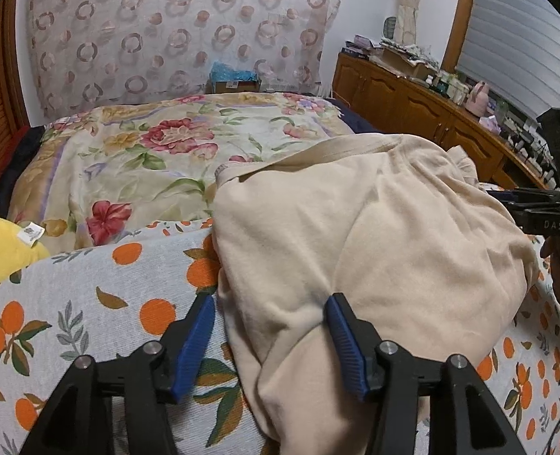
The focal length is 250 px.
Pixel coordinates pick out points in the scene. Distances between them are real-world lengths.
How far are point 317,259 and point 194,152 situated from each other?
688mm

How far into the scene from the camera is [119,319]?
0.107 meters

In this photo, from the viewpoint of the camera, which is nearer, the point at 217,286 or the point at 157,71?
the point at 217,286

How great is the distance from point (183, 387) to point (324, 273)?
0.079 m

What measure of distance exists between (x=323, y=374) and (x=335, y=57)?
2.275m

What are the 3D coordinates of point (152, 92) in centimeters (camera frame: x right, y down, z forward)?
(-88.7, -96.2, 141.6)

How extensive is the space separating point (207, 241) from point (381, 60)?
75.16 inches

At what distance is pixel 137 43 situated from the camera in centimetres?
111.0

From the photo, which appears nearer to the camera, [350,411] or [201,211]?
[350,411]

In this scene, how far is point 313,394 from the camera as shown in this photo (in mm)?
83

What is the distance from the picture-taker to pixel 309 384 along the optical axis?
87mm

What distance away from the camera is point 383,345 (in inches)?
2.86

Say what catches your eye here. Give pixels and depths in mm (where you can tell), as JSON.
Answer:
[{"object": "flowered blanket", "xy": [160, 147], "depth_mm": 706}, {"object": "ring-patterned curtain", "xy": [177, 28]}, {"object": "cream garment", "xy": [377, 249], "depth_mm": 129}, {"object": "wooden cabinet", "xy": [418, 110], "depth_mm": 1251}]

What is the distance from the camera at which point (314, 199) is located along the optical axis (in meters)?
0.135

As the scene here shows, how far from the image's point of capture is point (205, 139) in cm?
76.9

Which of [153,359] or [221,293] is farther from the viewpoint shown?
[221,293]

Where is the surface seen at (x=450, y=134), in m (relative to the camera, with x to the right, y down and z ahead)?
(0.955, -0.523, 1.094)

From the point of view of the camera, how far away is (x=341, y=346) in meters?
0.084
